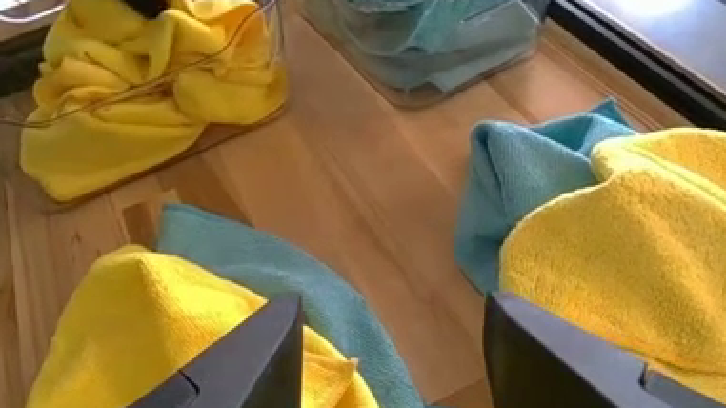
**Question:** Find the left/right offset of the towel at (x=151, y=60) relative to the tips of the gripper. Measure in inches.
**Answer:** 6.2 inches left

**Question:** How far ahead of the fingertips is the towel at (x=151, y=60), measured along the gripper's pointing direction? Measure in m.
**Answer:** approx. 0.382 metres

